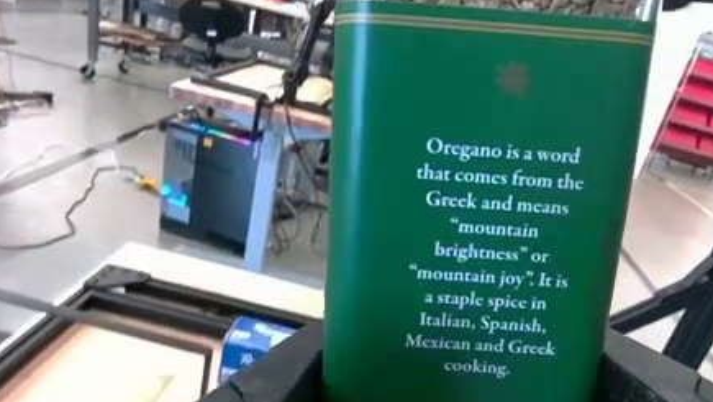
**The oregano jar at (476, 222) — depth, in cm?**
7 centimetres

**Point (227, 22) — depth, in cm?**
374 centimetres

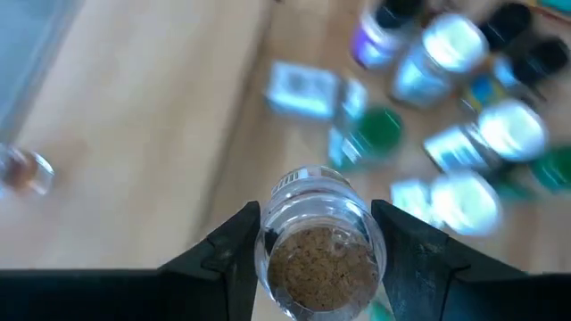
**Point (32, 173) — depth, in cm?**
26 centimetres

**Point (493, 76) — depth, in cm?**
30 centimetres

